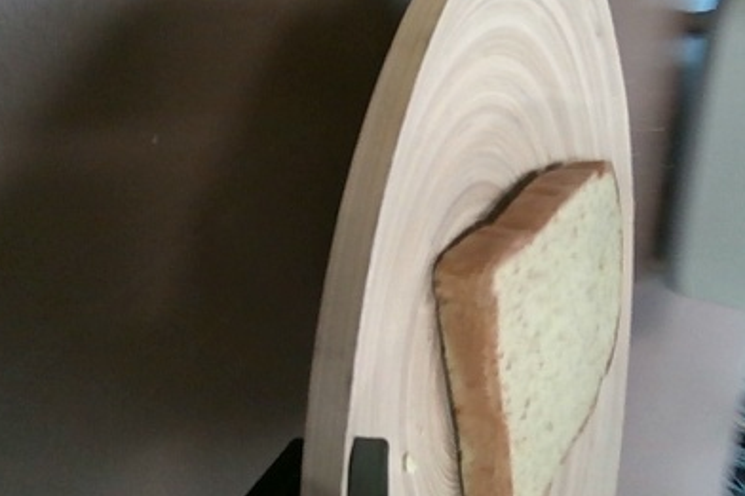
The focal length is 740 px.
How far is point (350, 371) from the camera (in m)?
0.130
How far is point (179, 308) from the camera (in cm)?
20.2
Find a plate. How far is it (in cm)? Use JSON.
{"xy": [500, 128], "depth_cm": 23.8}
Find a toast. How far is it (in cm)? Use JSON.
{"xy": [544, 318], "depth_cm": 24.9}
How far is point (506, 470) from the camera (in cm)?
24.2
